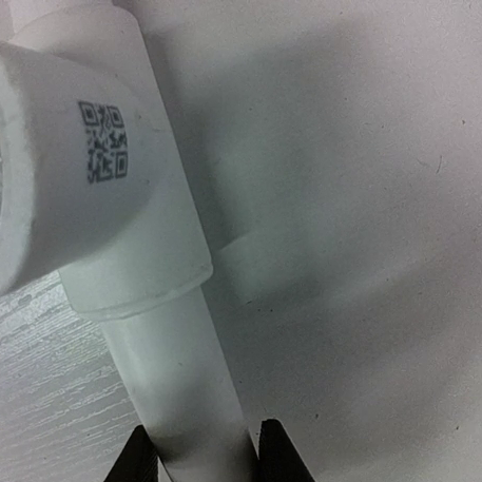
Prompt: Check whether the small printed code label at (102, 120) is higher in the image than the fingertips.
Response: yes

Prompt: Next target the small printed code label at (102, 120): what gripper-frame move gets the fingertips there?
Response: left: 0.018 m / up: 0.083 m / back: 0.008 m

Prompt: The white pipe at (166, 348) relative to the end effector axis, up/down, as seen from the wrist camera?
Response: up: 0.036 m

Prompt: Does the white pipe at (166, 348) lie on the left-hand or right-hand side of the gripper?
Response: left

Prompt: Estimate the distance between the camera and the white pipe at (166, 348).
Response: 0.075 m

